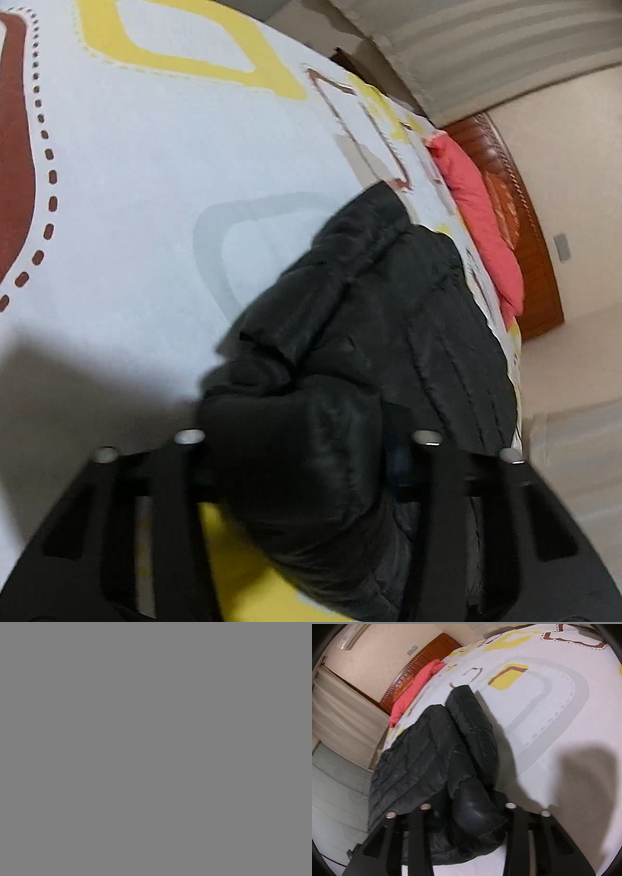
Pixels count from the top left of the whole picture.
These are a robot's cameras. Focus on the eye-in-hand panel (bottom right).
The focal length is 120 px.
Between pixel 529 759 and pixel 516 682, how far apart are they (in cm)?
12.5

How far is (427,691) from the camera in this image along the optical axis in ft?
2.07

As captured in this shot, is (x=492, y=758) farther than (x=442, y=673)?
No

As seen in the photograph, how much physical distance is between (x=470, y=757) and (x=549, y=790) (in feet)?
0.25

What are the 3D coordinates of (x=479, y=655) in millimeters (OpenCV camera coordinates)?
(42, -392, 343)

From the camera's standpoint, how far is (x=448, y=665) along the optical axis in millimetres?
699

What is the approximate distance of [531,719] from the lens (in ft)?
0.35

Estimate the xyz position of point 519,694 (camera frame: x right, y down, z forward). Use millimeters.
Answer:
(66, -79, 130)

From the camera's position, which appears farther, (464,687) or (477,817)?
(464,687)

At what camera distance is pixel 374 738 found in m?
1.55

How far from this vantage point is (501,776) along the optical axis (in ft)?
0.35

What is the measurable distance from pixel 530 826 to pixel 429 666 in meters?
1.34

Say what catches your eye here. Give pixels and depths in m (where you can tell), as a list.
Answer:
- jacket (436,760)
- sleeve (469,709): 0.145 m

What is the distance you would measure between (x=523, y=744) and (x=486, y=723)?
0.155ft

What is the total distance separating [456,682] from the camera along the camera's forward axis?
0.32 metres

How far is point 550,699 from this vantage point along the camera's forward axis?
96 mm

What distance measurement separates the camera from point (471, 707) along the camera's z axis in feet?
0.49

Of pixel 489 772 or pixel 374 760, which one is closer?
pixel 489 772
